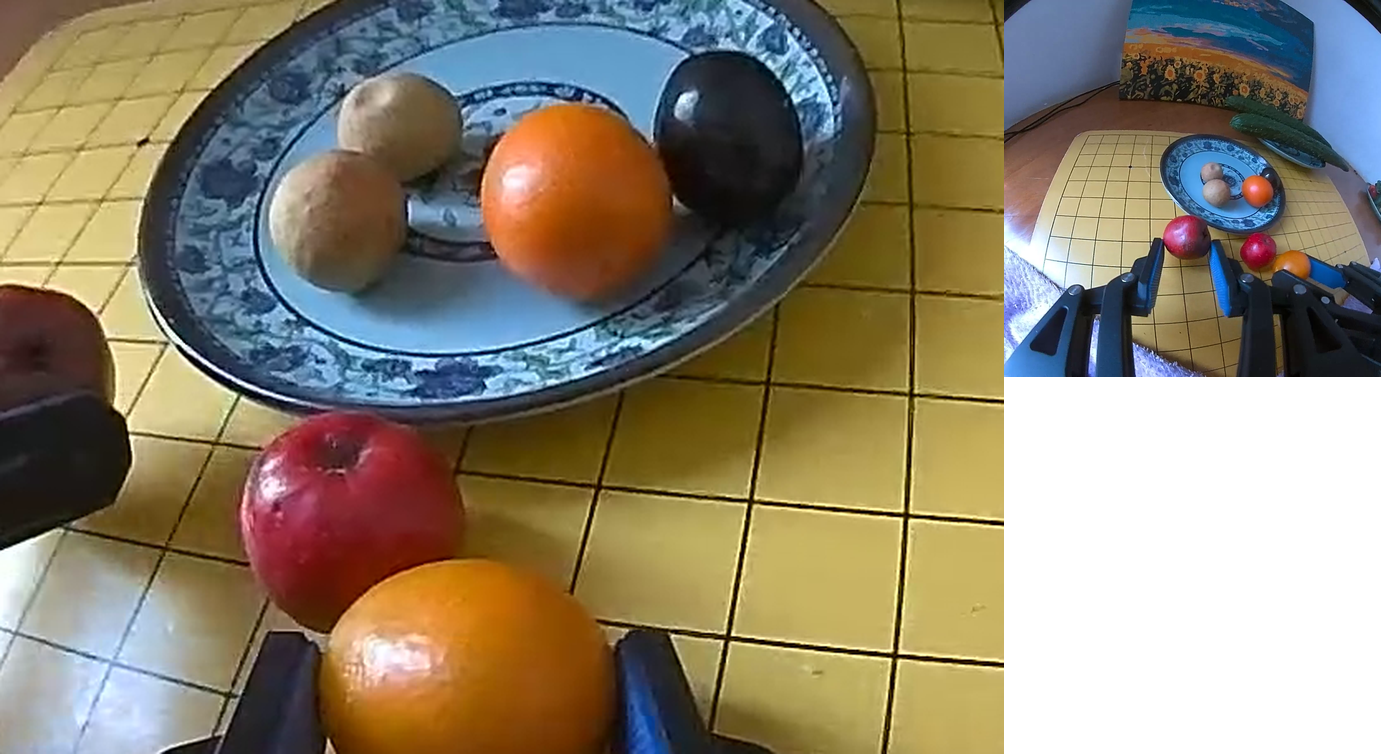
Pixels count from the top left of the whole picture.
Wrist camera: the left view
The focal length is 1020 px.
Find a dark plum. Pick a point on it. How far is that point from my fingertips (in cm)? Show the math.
Where the fingertips would meet: at (481, 676), depth ≈ 12.9 cm
Dark plum: at (728, 129), depth ≈ 15.7 cm
Ahead = object depth − fingertip depth = 15.7 − 12.9 = 2.8 cm
Right of the fingertips ≈ 4.0 cm
Down from the fingertips ≈ -7.9 cm
Straight-line distance = √(ahead² + right² + down²) = √(2.8² + 4.0² + (-7.9)²) = 9.3 cm
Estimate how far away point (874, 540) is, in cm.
13.7
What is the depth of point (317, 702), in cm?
11.4
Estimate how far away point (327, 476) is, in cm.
13.4
